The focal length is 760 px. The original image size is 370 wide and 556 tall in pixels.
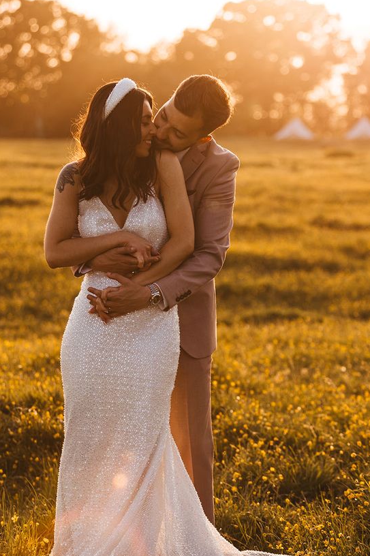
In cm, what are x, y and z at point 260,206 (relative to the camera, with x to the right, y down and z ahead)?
(211, -201, 2128)

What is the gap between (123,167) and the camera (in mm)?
4014

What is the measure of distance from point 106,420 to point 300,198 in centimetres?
1919

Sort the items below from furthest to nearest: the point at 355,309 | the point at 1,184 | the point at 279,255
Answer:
the point at 1,184
the point at 279,255
the point at 355,309

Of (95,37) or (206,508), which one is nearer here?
(206,508)

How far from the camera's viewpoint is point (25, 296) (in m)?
12.6

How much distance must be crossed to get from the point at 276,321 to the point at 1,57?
64.1 m

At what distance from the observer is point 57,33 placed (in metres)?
72.7

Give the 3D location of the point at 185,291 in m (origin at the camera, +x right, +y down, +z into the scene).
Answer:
(0.00, 0.07, 4.24)

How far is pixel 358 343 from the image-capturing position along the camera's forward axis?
980cm

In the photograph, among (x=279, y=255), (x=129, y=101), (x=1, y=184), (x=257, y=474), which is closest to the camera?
(x=129, y=101)

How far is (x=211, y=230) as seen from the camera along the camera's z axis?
4436mm

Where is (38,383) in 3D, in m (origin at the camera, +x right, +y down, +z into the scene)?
(-1.38, 1.00, 7.27)

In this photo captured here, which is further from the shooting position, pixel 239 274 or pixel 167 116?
pixel 239 274

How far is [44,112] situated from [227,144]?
2485 cm

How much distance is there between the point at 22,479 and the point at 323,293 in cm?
826

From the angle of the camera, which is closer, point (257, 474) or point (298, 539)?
point (298, 539)

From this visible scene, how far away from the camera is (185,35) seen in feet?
254

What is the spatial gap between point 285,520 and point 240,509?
389 mm

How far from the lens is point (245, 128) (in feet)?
248

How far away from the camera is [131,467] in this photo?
4225 millimetres

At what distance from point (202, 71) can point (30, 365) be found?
66068 millimetres

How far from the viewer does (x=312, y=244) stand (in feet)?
55.4
